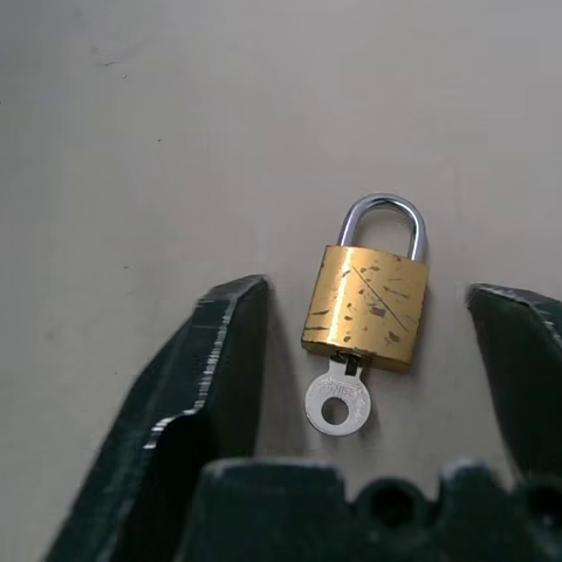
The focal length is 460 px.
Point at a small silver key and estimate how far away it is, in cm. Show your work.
Pixel: (333, 385)
Edges: (335, 362), (339, 435)
Span in the image = sqrt((339 - 335)**2 + (435 - 362)**2) = 73 px
Physical span ~ 1.5 cm
Distance from the camera = focal length * physical span / span in the image = 460 * 1.5 / 73 = 9.5 cm
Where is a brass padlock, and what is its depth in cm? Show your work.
Pixel: (369, 293)
Edges: (311, 302), (417, 328)
Span in the image = sqrt((417 - 311)**2 + (328 - 302)**2) = 109 px
Physical span ~ 2.3 cm
Distance from the camera = focal length * physical span / span in the image = 460 * 2.3 / 109 = 9.7 cm
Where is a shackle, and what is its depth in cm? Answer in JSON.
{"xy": [379, 199], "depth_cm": 11.4}
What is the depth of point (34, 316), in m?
0.103
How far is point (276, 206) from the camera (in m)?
0.118
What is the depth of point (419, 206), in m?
0.119
